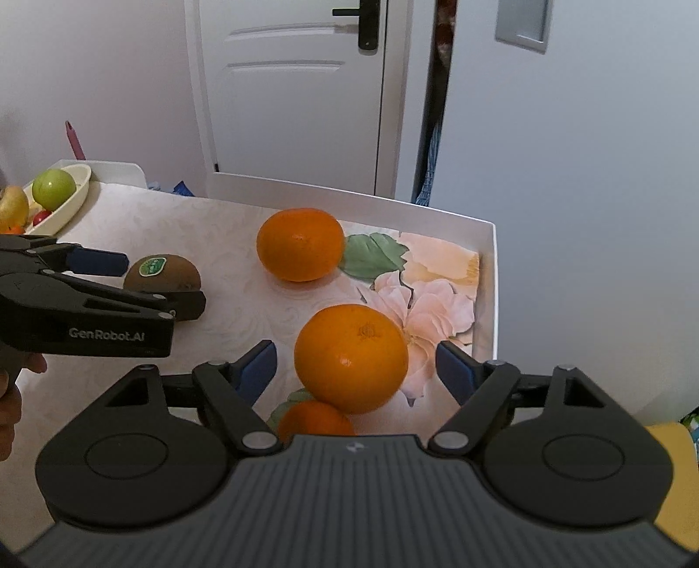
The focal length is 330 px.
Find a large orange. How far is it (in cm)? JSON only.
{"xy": [350, 354], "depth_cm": 14.9}
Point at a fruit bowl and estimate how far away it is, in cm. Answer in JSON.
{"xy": [81, 172], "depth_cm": 34.5}
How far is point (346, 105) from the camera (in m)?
1.055
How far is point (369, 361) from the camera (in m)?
0.148
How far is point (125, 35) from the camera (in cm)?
69.6
